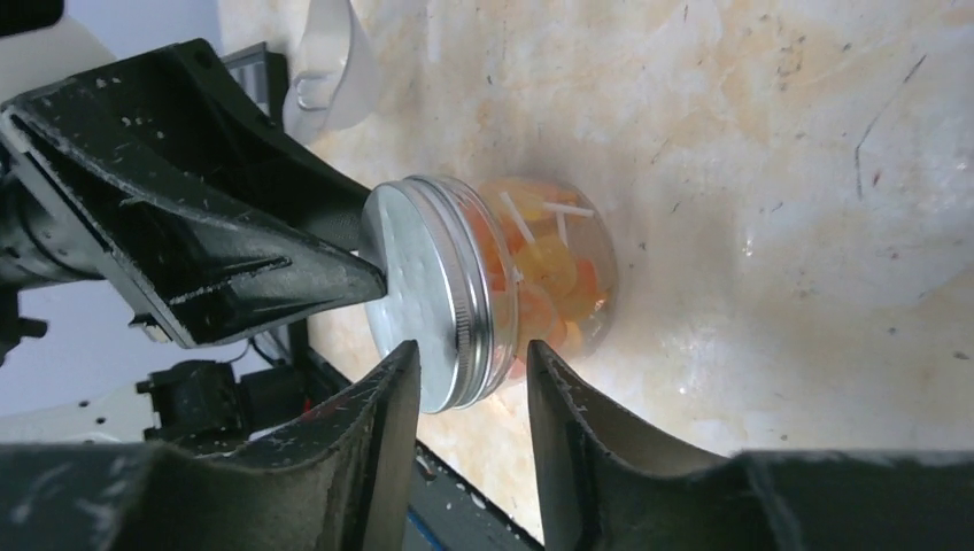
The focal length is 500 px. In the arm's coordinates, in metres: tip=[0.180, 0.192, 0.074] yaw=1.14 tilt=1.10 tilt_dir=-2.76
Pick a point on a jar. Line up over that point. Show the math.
Jar: pixel (495, 257)
Spot straight below the gripper: (475, 347)
Error right in the picture ~ -0.003 m
Error up in the picture ~ 0.025 m
Picture right, in the arm's axes = (cos(yaw), sin(yaw)) = (cos(1.14), sin(1.14)) = (0.418, 0.909)
Picture up, in the arm's axes = (-sin(yaw), cos(yaw)) = (-0.909, 0.418)
Move = error right * picture right + error up * picture up = -0.003 * (0.418, 0.909) + 0.025 * (-0.909, 0.418) = (-0.024, 0.008) m
Target = tip + move = (0.180, 0.192) + (-0.024, 0.008) = (0.156, 0.200) m
Length of the move = sqrt((-0.024)**2 + 0.008**2) = 0.025 m
Lined up before moving (within 0.02 m)? 0.025 >= 0.02, so no
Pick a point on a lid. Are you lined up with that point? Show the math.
Lid: pixel (417, 243)
Spot straight below the gripper: (475, 347)
Error right in the picture ~ -0.022 m
Error up in the picture ~ 0.028 m
Picture right, in the arm's axes = (cos(yaw), sin(yaw)) = (cos(1.14), sin(1.14)) = (0.418, 0.909)
Picture up, in the arm's axes = (-sin(yaw), cos(yaw)) = (-0.909, 0.418)
Move = error right * picture right + error up * picture up = -0.022 * (0.418, 0.909) + 0.028 * (-0.909, 0.418) = (-0.035, -0.008) m
Target = tip + move = (0.180, 0.192) + (-0.035, -0.008) = (0.145, 0.184) m
Length of the move = sqrt((-0.035)**2 + (-0.008)**2) = 0.036 m
Lined up (within 0.02 m)? 0.036 >= 0.02, so no
